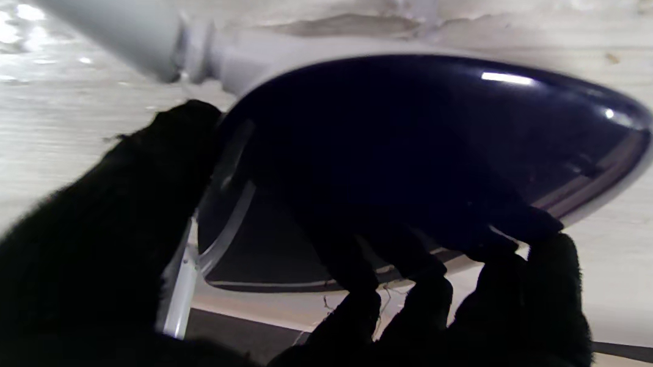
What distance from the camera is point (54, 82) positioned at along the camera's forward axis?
121 mm

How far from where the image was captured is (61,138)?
0.501 ft

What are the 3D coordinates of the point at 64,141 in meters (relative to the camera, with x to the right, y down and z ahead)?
(-0.116, -0.019, 0.154)

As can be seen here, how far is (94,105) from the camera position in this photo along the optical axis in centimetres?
12.9

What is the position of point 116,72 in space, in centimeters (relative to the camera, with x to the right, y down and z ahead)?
(-6.8, -3.6, 11.2)

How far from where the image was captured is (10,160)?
181mm

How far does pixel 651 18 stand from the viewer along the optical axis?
66 millimetres

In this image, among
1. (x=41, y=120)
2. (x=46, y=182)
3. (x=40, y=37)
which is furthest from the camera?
(x=46, y=182)

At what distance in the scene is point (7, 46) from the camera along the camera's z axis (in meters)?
0.110

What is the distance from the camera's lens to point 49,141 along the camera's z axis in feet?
0.513

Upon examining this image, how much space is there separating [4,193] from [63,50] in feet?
0.567

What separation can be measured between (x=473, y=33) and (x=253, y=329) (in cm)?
43.9

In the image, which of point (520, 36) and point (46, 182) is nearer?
point (520, 36)

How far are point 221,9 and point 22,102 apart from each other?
10.6 cm

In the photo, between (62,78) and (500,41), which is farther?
(62,78)

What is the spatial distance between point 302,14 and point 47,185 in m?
0.199

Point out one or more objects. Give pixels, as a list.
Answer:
- router (423,157)

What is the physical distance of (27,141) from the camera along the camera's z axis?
160 mm
